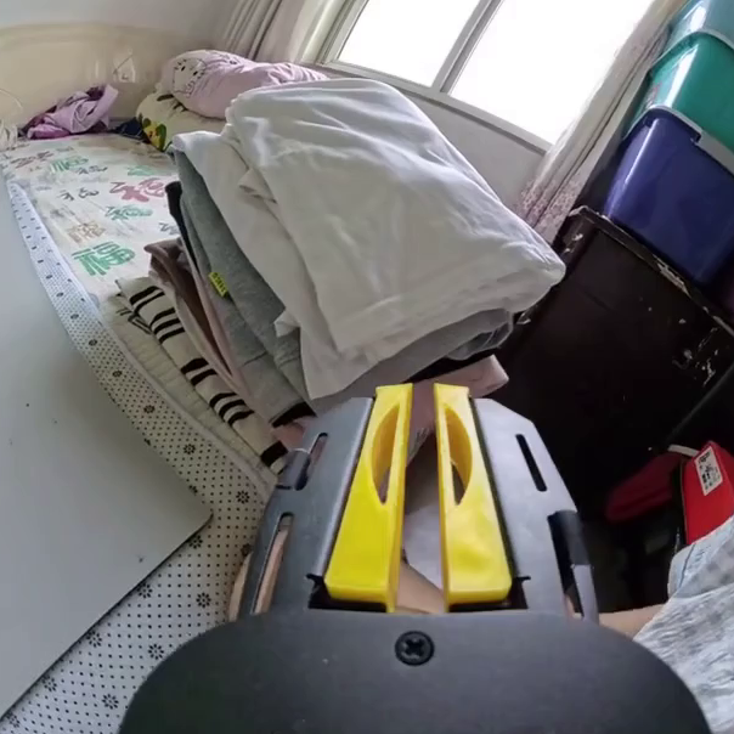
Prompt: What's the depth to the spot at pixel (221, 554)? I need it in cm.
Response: approx. 21.2 cm

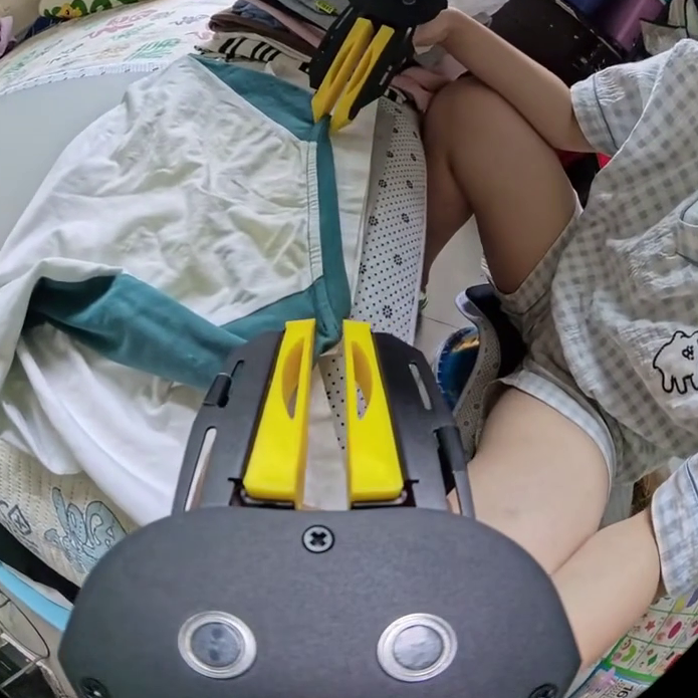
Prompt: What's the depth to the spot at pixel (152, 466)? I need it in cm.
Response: approx. 13.8 cm

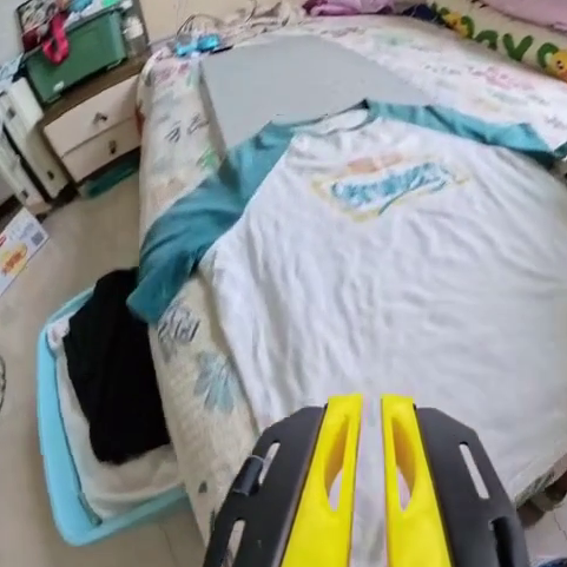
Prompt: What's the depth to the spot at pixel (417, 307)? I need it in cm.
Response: approx. 30.9 cm

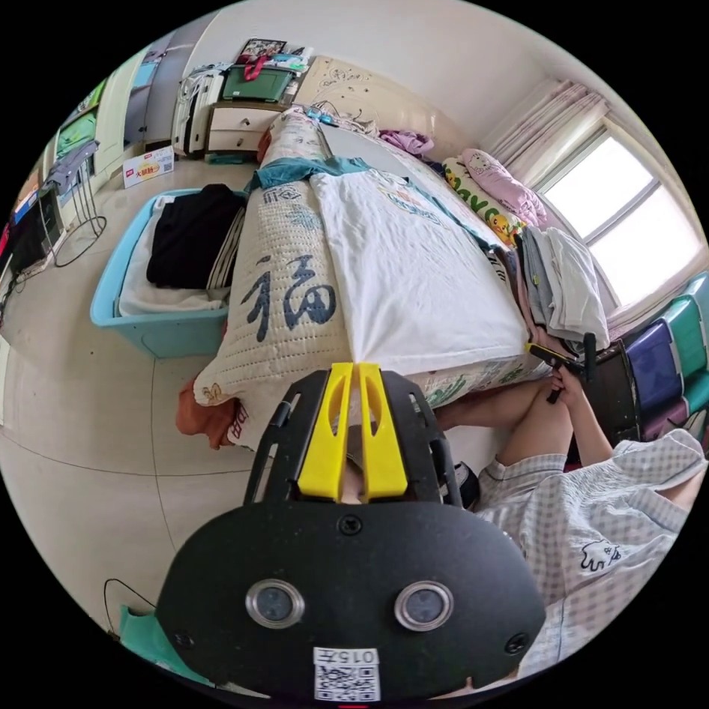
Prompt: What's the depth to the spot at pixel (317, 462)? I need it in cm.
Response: approx. 6.6 cm

